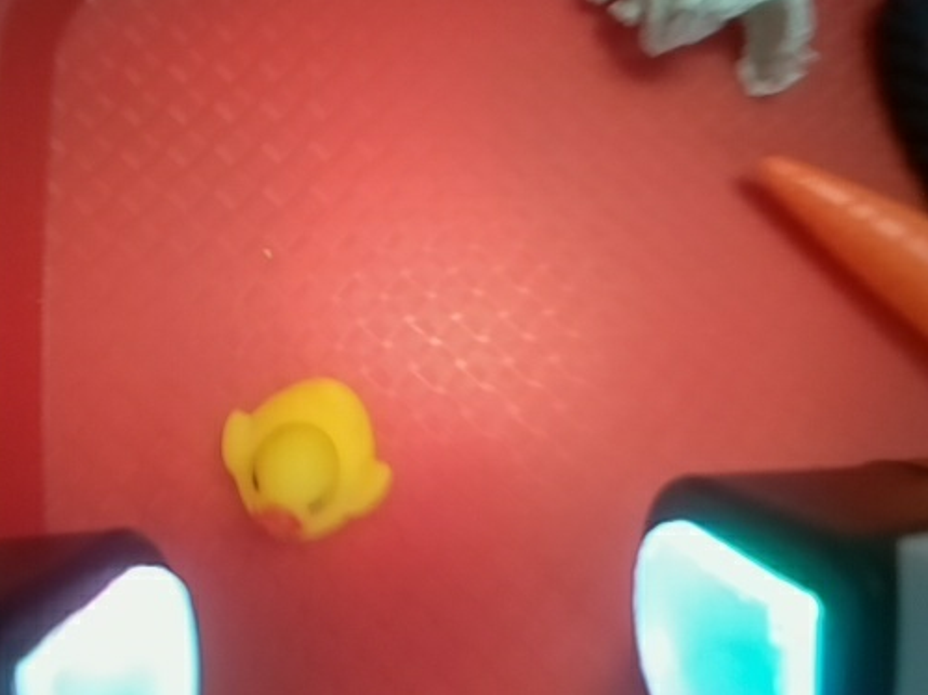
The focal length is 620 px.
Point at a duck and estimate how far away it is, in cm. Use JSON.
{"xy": [305, 467], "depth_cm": 11.8}
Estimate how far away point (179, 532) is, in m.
0.138
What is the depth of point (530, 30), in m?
0.168
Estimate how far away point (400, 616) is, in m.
0.142
